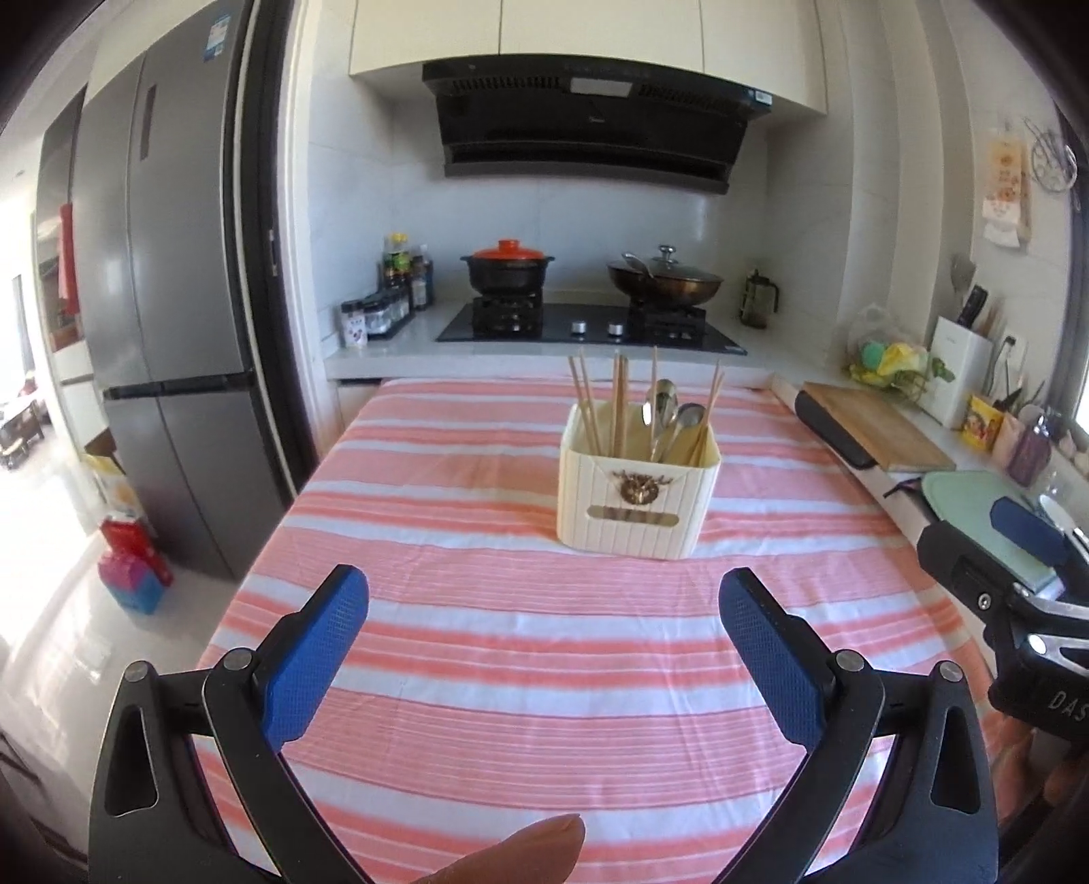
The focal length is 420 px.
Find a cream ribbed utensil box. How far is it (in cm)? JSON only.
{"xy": [618, 504], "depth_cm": 41.7}
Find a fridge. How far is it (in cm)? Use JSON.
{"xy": [205, 317], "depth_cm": 71.9}
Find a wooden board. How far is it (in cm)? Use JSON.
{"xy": [879, 428], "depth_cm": 58.0}
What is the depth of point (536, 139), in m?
0.96
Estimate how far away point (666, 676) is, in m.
0.32
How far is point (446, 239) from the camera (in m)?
1.24
